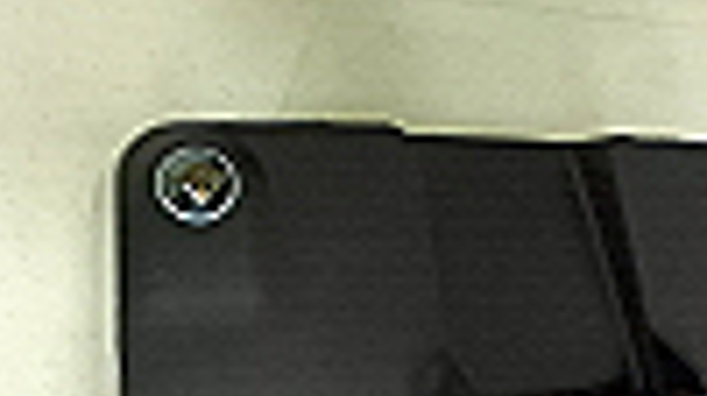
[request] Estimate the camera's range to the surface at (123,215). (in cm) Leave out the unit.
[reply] 45.6
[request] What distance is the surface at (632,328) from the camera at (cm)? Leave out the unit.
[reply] 52.9
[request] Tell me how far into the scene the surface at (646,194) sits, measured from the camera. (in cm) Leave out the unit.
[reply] 56.4
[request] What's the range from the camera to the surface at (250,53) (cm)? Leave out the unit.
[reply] 81.3
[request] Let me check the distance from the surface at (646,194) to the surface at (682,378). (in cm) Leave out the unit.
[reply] 16.8
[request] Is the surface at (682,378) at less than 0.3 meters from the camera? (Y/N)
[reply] N.
